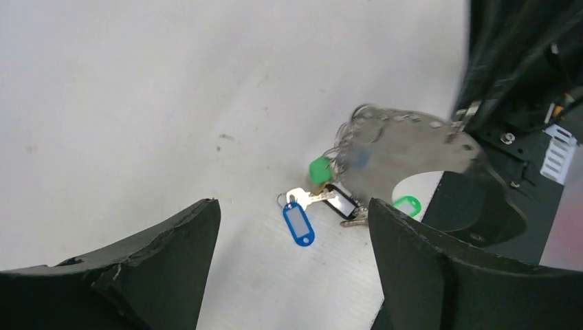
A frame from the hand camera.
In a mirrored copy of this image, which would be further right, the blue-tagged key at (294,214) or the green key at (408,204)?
The blue-tagged key
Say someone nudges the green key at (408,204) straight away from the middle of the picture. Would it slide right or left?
Right
